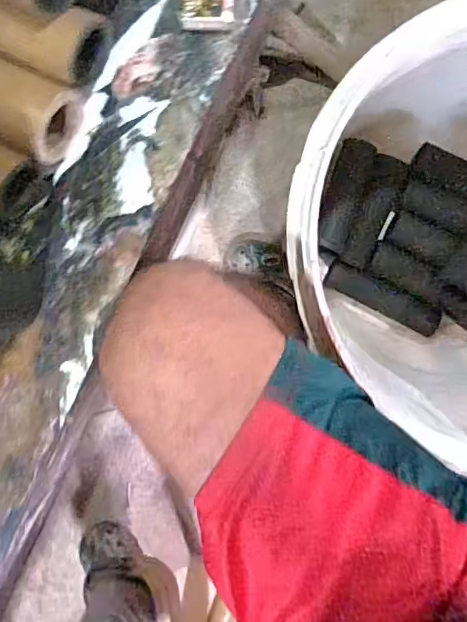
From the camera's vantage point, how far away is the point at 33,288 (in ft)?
1.288

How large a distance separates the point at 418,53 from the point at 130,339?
0.358m

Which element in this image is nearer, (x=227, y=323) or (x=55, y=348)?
(x=227, y=323)

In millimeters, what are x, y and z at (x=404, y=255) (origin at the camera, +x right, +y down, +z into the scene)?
(261, -91, 823)

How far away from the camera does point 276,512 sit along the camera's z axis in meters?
0.360

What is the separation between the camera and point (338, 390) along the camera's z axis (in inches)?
14.86

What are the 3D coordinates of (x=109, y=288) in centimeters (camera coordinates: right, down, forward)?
(-9.3, -1.8, 38.4)

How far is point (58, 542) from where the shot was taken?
3.215 ft

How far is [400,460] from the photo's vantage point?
1.255 ft

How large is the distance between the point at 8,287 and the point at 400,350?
54.5 centimetres

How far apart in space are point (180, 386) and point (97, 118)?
0.207 m

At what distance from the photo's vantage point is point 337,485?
1.166ft

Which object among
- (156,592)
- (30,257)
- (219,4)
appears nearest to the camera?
(219,4)

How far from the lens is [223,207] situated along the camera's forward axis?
89.6cm

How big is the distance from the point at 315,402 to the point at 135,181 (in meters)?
0.198

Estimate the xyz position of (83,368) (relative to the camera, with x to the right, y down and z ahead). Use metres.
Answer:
(-0.111, 0.039, 0.390)

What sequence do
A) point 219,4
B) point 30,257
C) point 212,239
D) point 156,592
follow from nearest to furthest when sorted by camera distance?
point 219,4 < point 30,257 < point 156,592 < point 212,239

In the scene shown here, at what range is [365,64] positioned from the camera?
42.0 centimetres

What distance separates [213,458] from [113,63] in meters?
0.289

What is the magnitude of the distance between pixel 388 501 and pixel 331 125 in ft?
0.941

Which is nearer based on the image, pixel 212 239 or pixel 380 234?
pixel 380 234

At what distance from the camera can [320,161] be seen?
44.8cm

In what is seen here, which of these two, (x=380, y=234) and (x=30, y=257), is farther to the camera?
(x=380, y=234)
